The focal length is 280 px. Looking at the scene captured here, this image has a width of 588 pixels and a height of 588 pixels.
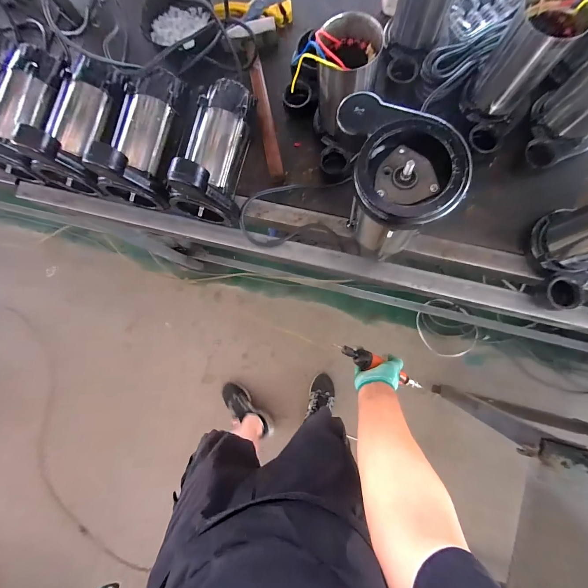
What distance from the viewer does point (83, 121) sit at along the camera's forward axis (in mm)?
516

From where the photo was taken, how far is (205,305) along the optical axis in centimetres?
135.4

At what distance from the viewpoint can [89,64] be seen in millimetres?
515

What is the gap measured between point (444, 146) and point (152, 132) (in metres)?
0.474

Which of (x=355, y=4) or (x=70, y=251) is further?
(x=70, y=251)

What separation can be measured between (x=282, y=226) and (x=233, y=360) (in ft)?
3.030

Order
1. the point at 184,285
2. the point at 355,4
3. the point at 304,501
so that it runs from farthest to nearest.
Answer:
the point at 184,285 > the point at 355,4 > the point at 304,501

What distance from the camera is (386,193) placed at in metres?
0.317

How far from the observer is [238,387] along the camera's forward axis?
1.281 meters

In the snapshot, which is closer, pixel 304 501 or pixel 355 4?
pixel 304 501

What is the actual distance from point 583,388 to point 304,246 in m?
1.389

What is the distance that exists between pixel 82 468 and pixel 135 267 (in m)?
1.029

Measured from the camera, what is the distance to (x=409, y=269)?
511 mm

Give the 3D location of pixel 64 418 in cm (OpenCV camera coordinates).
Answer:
(-117.0, 63.6, 146.0)

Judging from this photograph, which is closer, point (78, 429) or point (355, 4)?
point (355, 4)

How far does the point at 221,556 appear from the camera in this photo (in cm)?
34.0

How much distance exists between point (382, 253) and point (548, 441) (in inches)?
23.63

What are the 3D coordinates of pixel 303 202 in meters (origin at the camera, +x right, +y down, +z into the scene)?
(0.018, -0.175, 0.548)

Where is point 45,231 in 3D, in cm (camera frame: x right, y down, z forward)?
(-123.9, -30.9, 143.1)

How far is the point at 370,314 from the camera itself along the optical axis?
48.95 inches

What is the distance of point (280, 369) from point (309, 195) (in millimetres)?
917

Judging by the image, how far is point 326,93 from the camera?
44.2 centimetres

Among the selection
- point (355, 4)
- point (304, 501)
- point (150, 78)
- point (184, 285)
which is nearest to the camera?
point (304, 501)
